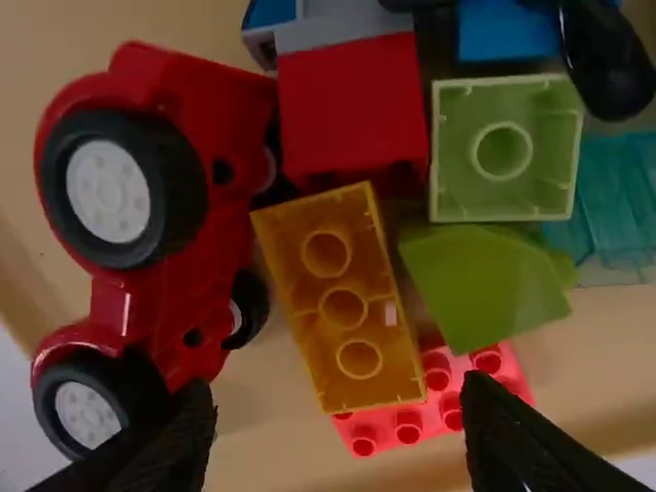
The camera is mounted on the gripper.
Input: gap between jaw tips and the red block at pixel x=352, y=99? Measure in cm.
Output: 6.9
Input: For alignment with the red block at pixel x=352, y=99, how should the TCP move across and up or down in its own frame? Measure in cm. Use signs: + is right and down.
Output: 0.3, -6.3
